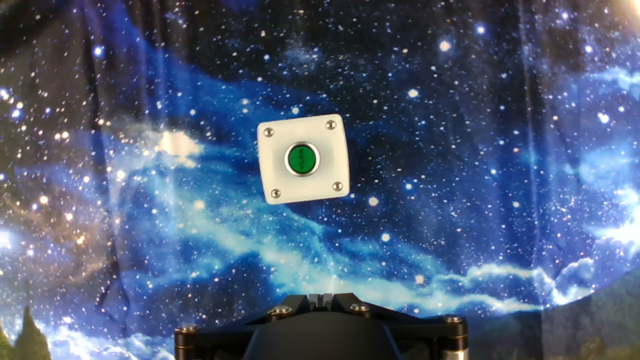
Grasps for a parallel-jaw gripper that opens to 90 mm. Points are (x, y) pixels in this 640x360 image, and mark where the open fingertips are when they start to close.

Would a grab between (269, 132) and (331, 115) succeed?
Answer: No

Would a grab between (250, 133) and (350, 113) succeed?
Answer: Yes

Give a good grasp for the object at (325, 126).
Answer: [[254, 165], [356, 153]]

